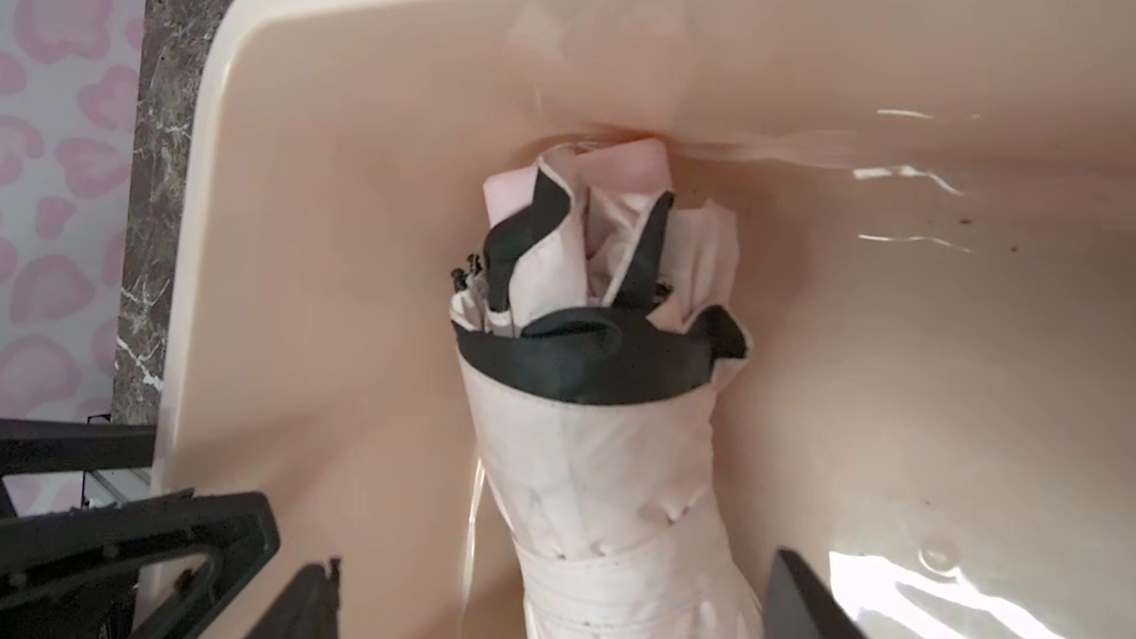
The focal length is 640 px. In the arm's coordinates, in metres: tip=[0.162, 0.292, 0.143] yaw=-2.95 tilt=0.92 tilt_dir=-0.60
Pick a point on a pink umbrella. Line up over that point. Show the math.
Pink umbrella: at (598, 437)
Spot straight below the gripper: (830, 472)
Offset right in the image ≈ -0.026 m
Offset up in the image ≈ 0.014 m
Image right, in the arm's axes = (cos(yaw), sin(yaw)) = (cos(-2.95), sin(-2.95)) = (-0.982, -0.190)
Image up, in the arm's axes = (-sin(yaw), cos(yaw)) = (0.190, -0.982)
Move = offset right × image right + offset up × image up = -0.026 × (-0.982, -0.190) + 0.014 × (0.190, -0.982) = (0.028, -0.009) m
New position = tip + move = (0.162, 0.292) + (0.028, -0.009) = (0.190, 0.283) m
Length of the move = √(0.028² + (-0.009)²) = 0.029 m
Already lined up (within 0.02 m)? 0.029 ≥ 0.02, so no
